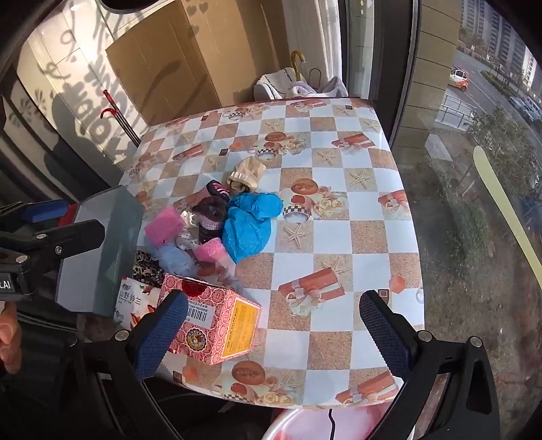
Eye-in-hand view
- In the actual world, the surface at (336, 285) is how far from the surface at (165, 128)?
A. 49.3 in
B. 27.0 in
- B
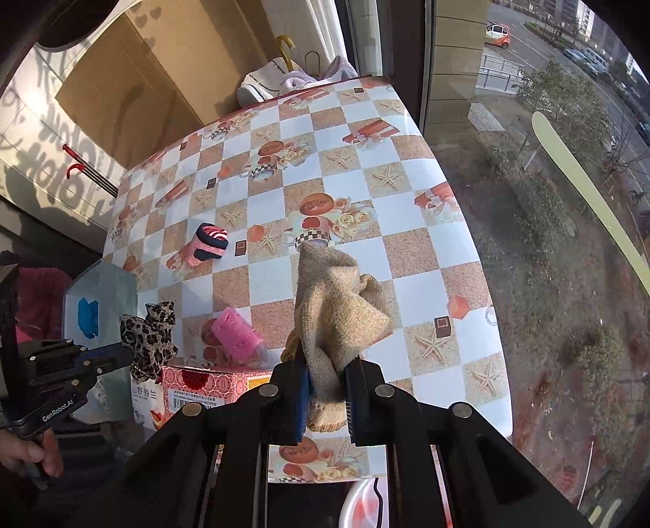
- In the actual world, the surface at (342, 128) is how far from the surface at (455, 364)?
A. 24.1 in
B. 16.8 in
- B
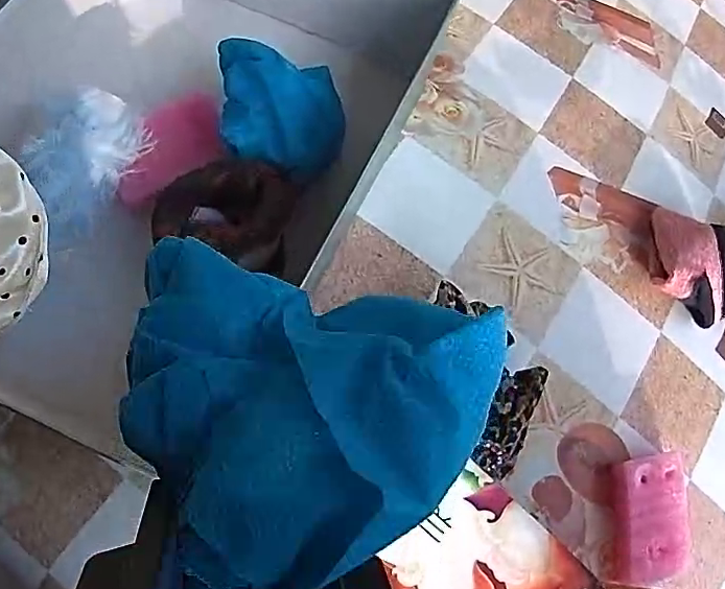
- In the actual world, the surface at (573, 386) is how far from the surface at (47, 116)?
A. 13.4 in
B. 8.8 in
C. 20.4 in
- A
